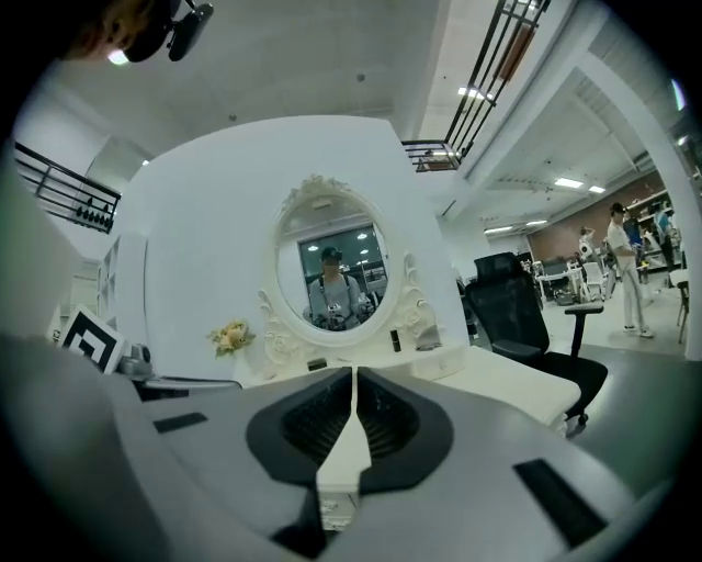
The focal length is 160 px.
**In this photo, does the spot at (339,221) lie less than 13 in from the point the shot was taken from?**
no

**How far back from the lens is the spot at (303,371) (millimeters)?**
514 mm

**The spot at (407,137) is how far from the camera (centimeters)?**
357.0 cm

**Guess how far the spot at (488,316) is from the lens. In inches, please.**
32.1 in

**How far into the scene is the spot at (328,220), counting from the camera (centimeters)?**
66.9 cm

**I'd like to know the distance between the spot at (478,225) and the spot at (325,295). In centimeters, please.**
486.1 cm

